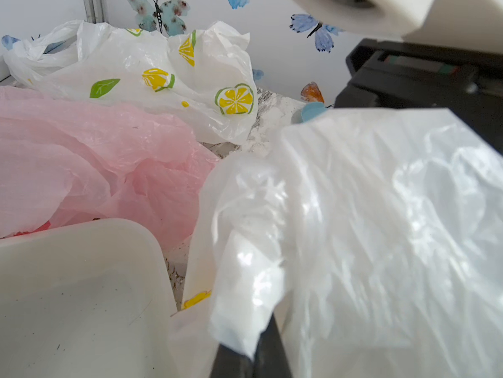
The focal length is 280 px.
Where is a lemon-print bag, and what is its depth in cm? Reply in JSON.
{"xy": [187, 76], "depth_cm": 47.3}
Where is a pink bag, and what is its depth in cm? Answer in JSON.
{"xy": [47, 162], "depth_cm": 23.6}
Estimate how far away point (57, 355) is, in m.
0.260
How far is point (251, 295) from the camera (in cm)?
7.5
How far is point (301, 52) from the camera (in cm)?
65.8
